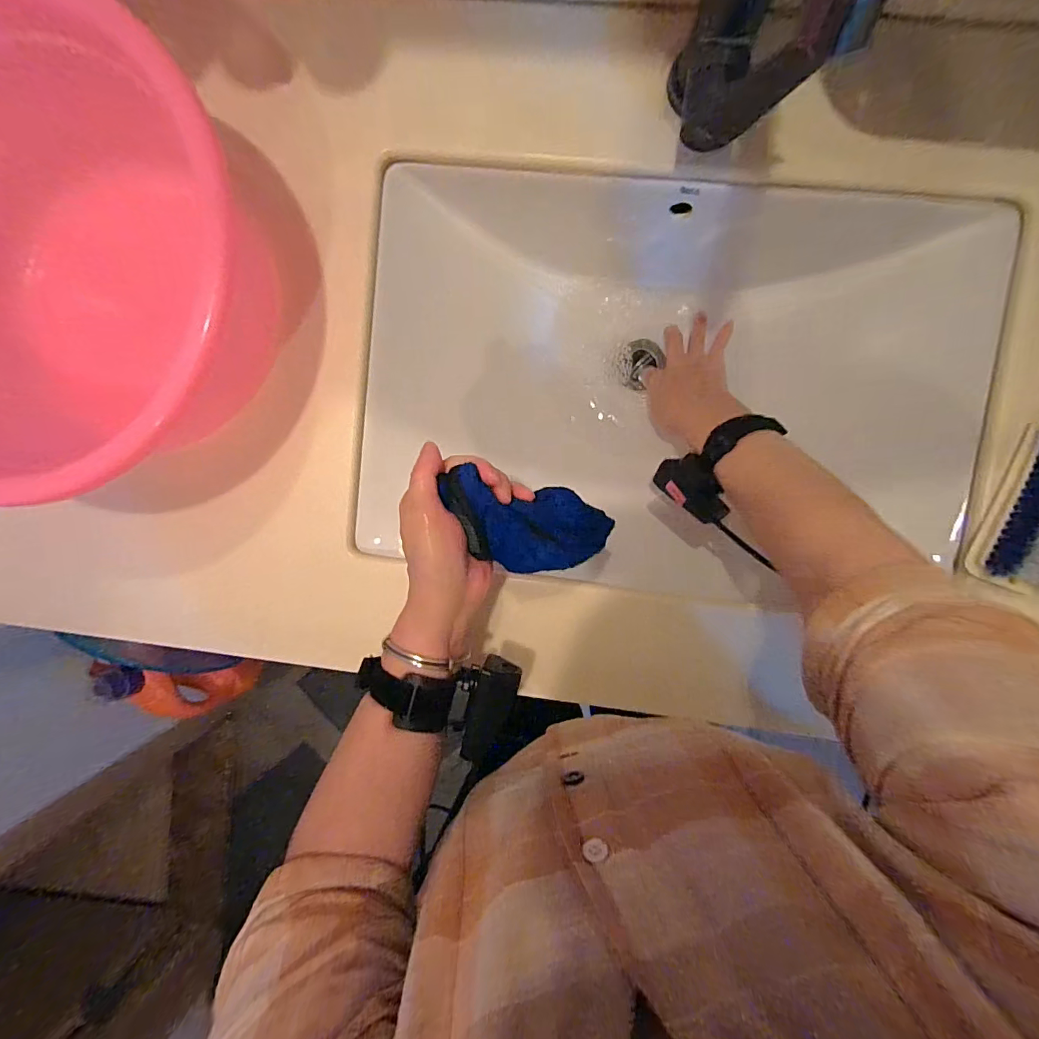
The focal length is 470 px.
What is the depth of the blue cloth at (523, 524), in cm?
36.0
